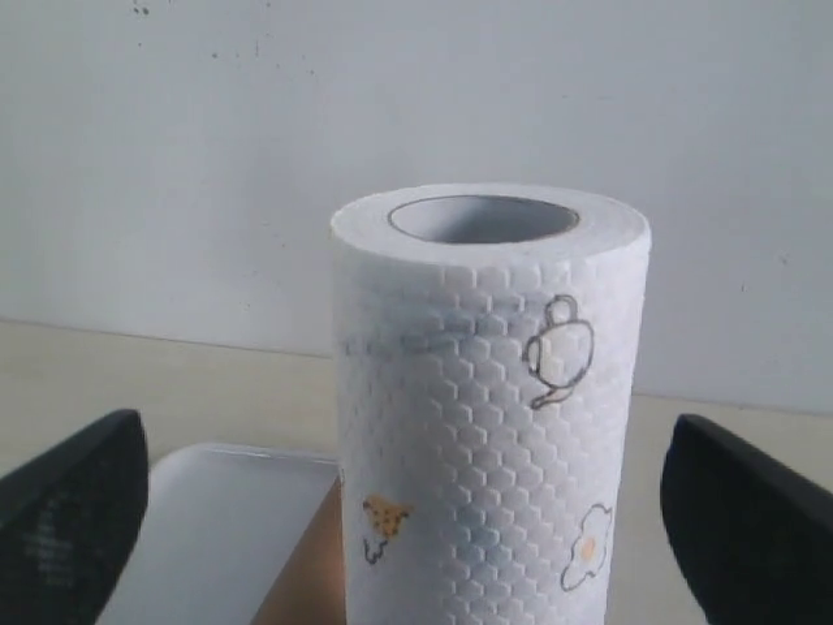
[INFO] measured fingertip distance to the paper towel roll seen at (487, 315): 35 mm
